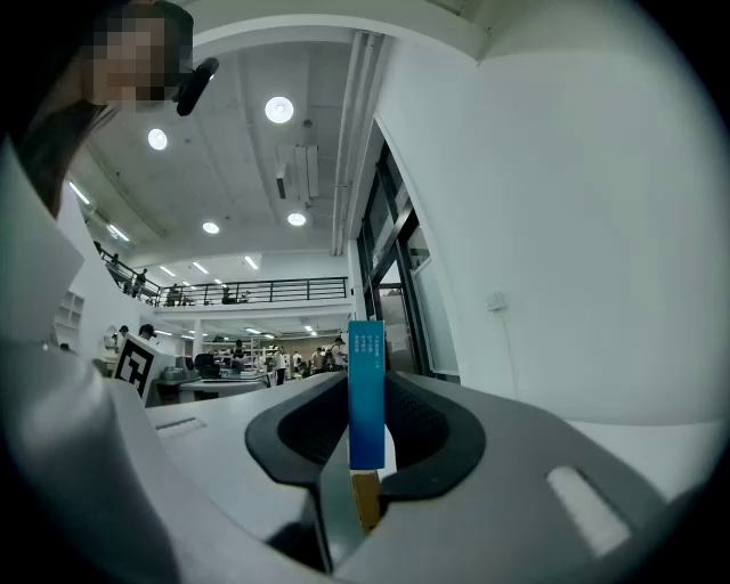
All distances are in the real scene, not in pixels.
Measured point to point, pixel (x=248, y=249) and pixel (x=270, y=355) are 3.62 m apart.
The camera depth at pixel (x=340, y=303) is 5.46 m.
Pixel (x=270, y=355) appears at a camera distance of 5.13 m.
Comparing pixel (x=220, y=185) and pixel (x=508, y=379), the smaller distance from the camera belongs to pixel (x=508, y=379).
